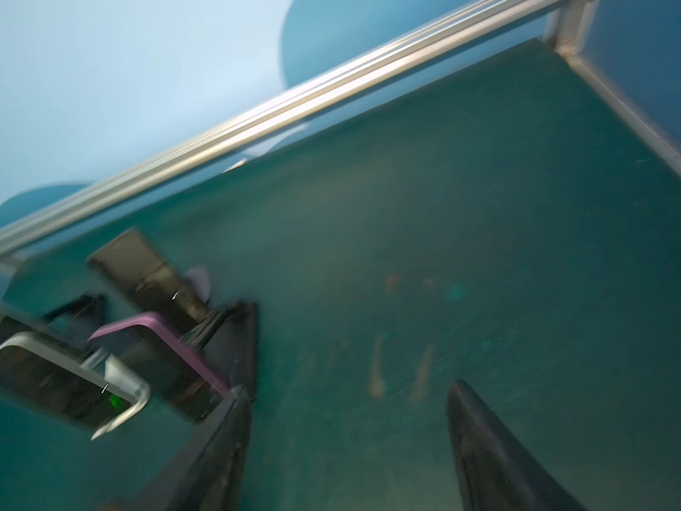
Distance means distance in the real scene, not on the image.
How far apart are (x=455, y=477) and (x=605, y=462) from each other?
0.109 metres

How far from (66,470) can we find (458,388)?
1.803 ft

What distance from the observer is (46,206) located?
590mm

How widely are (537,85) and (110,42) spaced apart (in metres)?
0.562

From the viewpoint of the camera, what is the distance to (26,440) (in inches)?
17.58

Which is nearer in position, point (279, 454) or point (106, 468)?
point (279, 454)

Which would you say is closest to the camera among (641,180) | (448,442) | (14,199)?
(448,442)

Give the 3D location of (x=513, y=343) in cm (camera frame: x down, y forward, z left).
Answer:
(7.5, 27.0, -16.1)

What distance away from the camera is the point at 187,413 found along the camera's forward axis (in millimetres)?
327

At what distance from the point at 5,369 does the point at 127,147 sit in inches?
13.40

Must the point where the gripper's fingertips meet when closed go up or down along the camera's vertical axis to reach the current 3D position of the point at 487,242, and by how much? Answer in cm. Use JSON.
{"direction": "up", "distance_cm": 5.8}

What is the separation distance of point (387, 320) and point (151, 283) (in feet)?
0.977

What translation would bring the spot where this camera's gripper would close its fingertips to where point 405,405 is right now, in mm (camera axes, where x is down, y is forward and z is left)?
(89, 185, -62)

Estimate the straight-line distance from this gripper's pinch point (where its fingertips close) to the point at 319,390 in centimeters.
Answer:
23.9

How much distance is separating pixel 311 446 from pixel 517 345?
219 mm

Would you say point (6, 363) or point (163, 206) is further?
point (163, 206)

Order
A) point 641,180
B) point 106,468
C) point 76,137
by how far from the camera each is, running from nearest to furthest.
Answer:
point 641,180
point 106,468
point 76,137

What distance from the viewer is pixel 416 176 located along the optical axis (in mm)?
376

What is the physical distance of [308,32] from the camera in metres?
0.366

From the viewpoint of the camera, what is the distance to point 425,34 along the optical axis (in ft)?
1.141

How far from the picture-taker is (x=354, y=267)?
35.8 centimetres

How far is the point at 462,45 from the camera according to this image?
355mm

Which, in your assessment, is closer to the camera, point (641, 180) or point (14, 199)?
point (641, 180)

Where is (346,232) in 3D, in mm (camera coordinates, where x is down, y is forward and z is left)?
(-30, 382, -8)

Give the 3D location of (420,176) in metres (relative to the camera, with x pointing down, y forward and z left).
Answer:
(-0.099, 0.374, -0.107)

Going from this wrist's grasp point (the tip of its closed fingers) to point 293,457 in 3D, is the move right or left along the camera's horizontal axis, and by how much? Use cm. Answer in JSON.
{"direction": "left", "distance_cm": 4.7}

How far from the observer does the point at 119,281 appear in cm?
36.2
